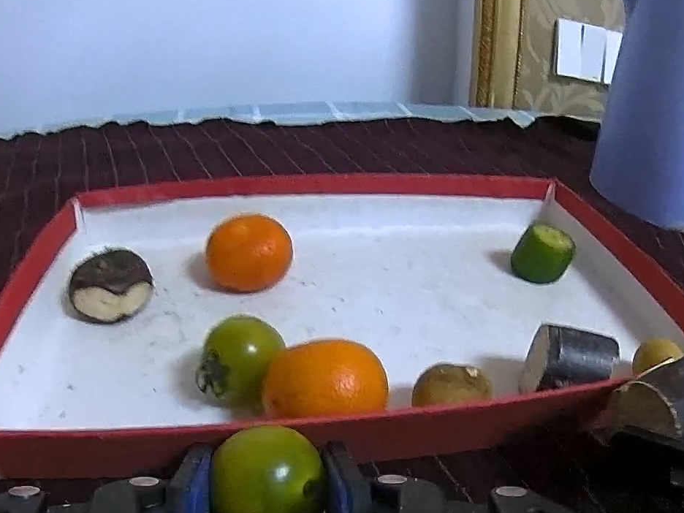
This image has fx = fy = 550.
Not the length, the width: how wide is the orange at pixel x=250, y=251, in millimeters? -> 44 mm.
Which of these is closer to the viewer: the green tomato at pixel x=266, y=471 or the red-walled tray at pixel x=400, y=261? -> The green tomato.
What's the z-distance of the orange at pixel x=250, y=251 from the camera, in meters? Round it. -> 0.27 m.
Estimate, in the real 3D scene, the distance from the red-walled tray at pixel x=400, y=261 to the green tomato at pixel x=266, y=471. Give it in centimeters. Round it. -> 20 cm.
